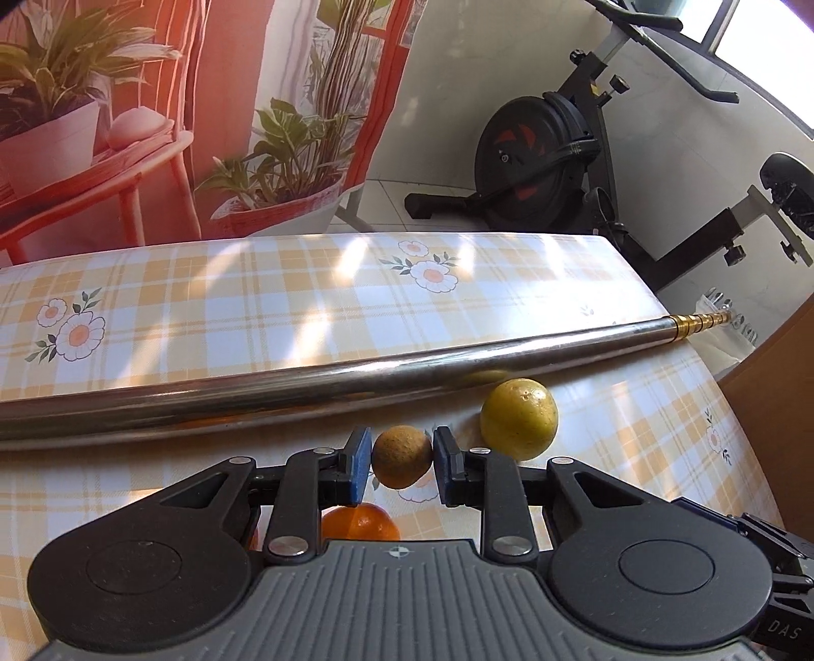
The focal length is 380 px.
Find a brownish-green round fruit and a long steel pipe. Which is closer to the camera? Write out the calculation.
Brownish-green round fruit: at (518, 414), depth ≈ 19.5 cm
Long steel pipe: at (222, 402), depth ≈ 16.3 cm
Depths: 16.3 < 19.5
Answer: long steel pipe
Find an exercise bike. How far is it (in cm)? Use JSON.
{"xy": [538, 152], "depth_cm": 95.9}
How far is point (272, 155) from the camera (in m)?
0.594
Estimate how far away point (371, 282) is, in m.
0.278
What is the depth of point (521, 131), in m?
1.003
